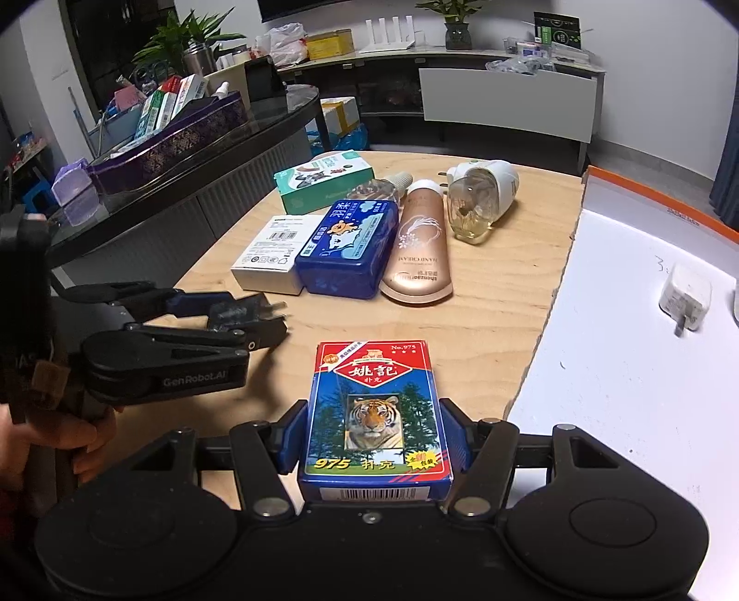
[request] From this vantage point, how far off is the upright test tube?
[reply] upright test tube not found
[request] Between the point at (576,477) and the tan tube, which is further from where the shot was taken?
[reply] the tan tube
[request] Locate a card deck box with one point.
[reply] (372,416)
